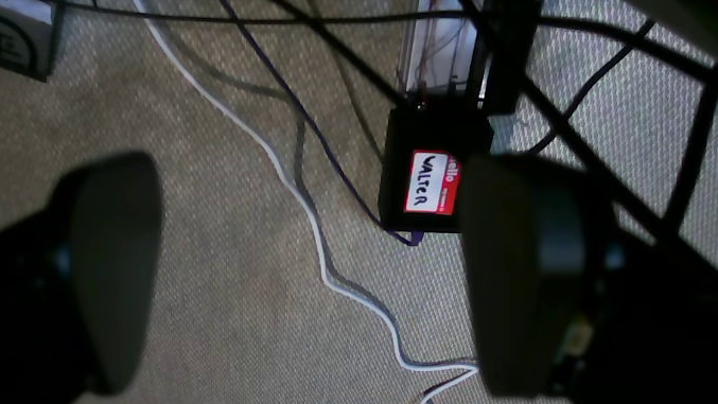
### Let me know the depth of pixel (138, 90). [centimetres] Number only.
45.6

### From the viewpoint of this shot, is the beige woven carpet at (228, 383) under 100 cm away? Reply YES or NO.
YES

